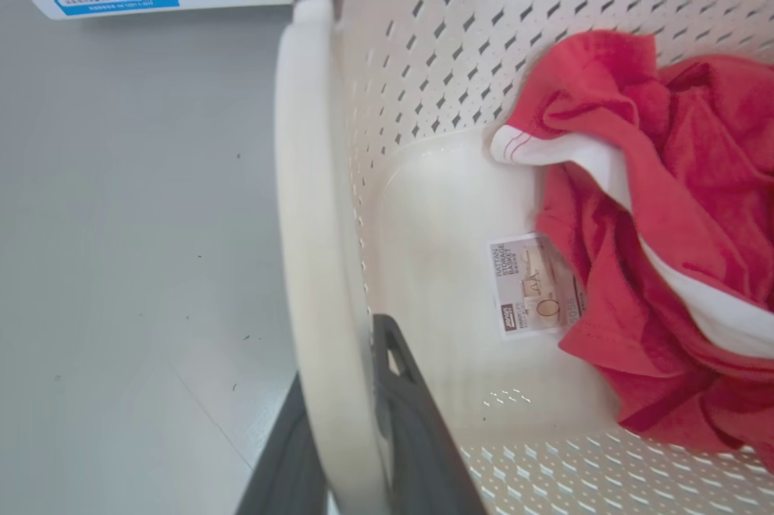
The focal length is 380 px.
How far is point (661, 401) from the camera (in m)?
0.192
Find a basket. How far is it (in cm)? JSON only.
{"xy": [402, 71], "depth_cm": 16.7}
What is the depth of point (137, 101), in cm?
23.0
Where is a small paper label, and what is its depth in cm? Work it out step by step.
Pixel: (538, 287)
Edges: (527, 235), (545, 329)
Span in the image = √((545 - 527)² + (329 - 235)²) = 96 px
Real span ≈ 5.6 cm
Distance = focal length · real span / span in the image = 380 · 5.6 / 96 = 22.2 cm
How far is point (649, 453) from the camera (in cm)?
18.3
